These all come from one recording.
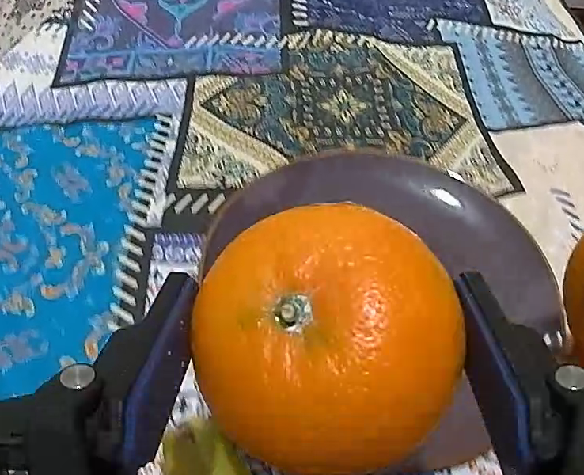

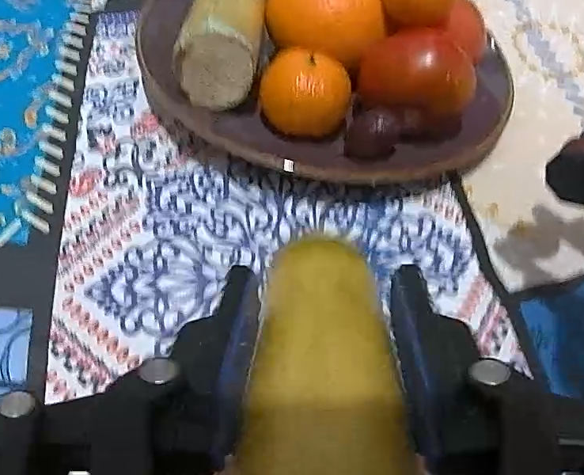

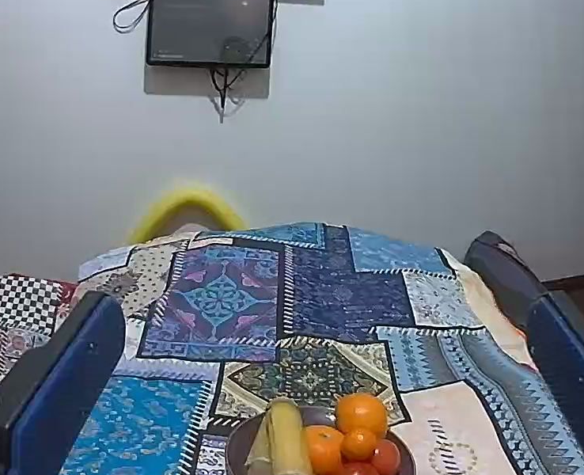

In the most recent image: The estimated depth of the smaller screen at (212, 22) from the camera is 137.8 centimeters.
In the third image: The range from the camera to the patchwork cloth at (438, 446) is 50.6 centimeters.
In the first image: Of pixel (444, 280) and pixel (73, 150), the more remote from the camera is pixel (73, 150).
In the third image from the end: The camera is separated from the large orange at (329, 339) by 9.0 centimeters.
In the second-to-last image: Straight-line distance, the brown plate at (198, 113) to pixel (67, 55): 9.9 centimeters.
